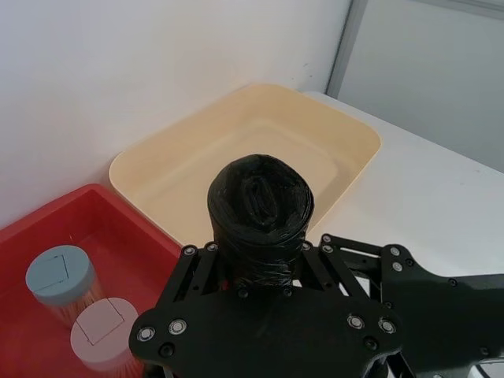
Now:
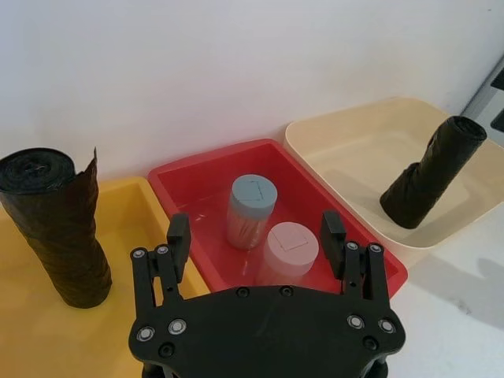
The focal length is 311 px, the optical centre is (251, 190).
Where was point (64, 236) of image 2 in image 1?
out of view
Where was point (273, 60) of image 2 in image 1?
[44, 99]
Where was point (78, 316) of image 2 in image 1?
out of view
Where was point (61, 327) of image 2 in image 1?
out of view
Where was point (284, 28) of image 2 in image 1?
[36, 60]
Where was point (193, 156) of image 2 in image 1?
out of view
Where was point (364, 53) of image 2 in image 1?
[178, 56]
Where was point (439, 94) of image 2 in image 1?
[296, 69]
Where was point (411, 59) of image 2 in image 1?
[244, 46]
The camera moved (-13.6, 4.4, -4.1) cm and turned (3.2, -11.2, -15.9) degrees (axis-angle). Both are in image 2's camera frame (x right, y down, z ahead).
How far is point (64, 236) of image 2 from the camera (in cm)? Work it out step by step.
Match in image 1: out of view, so can't triangulate
Depth ≈ 21.8 cm
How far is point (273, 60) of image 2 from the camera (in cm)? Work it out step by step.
Match in image 1: (44, 99)
Lens distortion: small
With the camera's turn undone = (44, 99) rotated by (-3.2, 11.2, 15.9) degrees = (150, 85)
Disparity in x = 150 − 273 = -123 px
Pixels from centre = 150 − 251 = -101 px
Depth = (focal length × move right − pixels from centre × move ahead) ÷ disparity = (311 × (-13.6) − (-101) × (-4.1)) ÷ (-123) = (-4229.6 − 414.1) ÷ (-123) = -4643.7 ÷ (-123) = 37.8 cm
